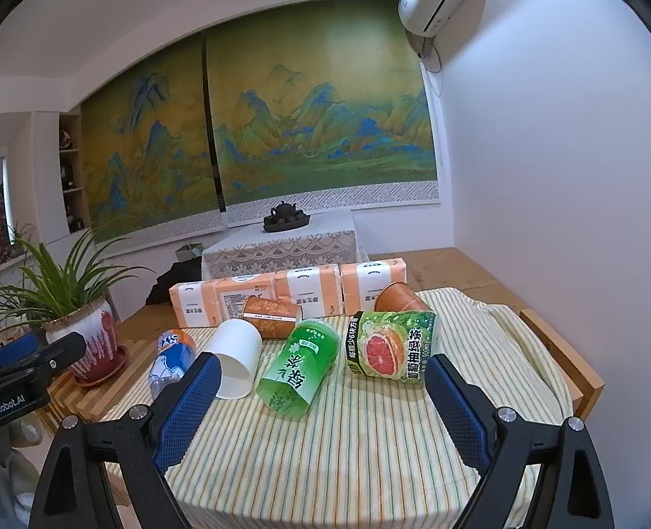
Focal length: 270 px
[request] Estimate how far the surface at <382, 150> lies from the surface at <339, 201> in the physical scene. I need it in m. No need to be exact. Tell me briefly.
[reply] About 0.5 m.
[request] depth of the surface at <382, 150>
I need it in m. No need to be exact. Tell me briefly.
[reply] It's about 1.7 m away.
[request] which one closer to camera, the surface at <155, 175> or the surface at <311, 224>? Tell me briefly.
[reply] Closer: the surface at <311, 224>
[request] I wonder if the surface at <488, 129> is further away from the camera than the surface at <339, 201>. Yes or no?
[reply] No
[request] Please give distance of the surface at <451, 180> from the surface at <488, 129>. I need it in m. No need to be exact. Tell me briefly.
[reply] Somewhere around 0.7 m.
